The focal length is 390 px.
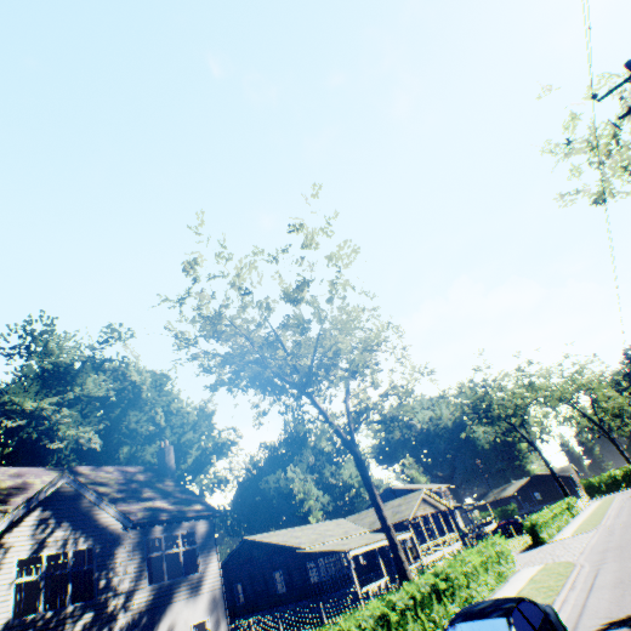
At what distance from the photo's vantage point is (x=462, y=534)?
48.0 m

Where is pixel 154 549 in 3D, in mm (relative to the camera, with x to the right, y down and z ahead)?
(-9625, 14066, 21536)

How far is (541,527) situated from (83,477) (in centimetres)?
3188

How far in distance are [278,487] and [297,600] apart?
44.3m

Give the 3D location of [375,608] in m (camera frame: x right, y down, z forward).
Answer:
(1.74, 8.70, 10.88)

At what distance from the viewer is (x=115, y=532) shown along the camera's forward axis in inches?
617

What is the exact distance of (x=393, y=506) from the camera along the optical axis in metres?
38.8

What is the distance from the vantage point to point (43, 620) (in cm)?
1228

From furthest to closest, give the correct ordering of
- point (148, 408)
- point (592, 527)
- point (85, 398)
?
point (148, 408)
point (85, 398)
point (592, 527)

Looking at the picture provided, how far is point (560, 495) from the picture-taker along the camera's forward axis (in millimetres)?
79289

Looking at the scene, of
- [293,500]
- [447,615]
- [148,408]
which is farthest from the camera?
[293,500]

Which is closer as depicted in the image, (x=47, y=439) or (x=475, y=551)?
(x=475, y=551)

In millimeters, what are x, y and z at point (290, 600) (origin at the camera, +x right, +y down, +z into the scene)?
(-1997, 22289, 28365)

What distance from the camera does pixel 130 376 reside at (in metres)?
51.7

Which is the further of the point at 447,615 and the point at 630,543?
the point at 630,543

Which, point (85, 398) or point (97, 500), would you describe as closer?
point (97, 500)

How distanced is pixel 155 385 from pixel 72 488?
134 feet

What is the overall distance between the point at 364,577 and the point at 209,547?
21215mm

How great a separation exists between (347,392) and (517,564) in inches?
570

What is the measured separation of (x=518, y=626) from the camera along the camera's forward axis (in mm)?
7232

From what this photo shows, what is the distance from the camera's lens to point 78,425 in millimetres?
42358

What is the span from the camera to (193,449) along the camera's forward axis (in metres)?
56.0

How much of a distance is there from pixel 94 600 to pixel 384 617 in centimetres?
1123
